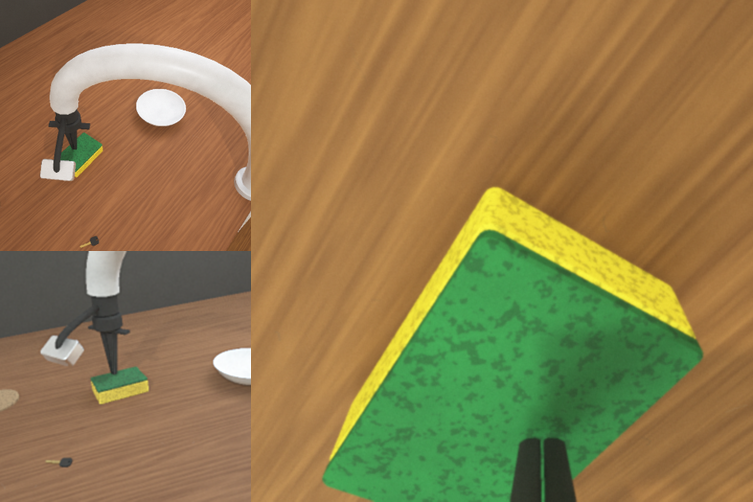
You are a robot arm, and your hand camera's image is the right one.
Q: Is the sponge at pixel (510, 362) less than 6 centimetres from the camera?
A: No.
Q: Depth reading at the surface at (531, 62) (centimeters)? Don't use digits.
A: Twelve centimetres.
Q: What's the as-the-crow-flies distance from the sponge at pixel (510, 362) to the surface at (531, 62) (centimeters)? Don't use digits.
A: Eight centimetres.
Q: Please tell me the depth of the surface at (447, 240) as seen from the camera. Use centimeters. Don't use digits.
A: Fifteen centimetres.
Q: In this picture, how far from the camera is the surface at (723, 375) (centimeters)? Don't use digits.
A: Seventeen centimetres.
Q: If I'm looking through this camera, how far away is the surface at (302, 175) (centimeters)? Don't use digits.
A: Fourteen centimetres.
Q: Figure out whether the surface at (573, 138) or the surface at (288, 490) is nearer the camera.
A: The surface at (573, 138).
Q: distance camera the surface at (353, 67)
Use centimeters. Don't use digits.
A: Twelve centimetres.
